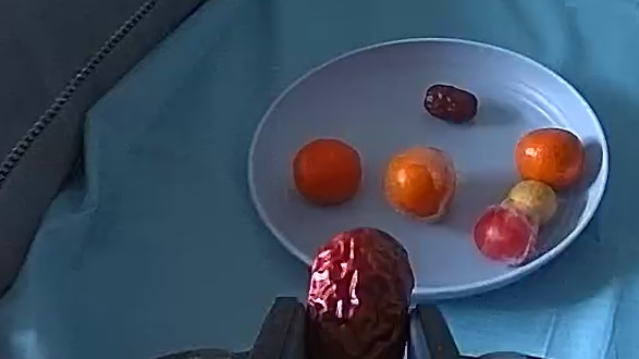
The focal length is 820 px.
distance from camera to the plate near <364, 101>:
19.6 inches
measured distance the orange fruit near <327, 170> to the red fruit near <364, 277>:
12.1 inches
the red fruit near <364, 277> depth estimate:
5.2 inches
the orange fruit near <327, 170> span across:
1.5 inches
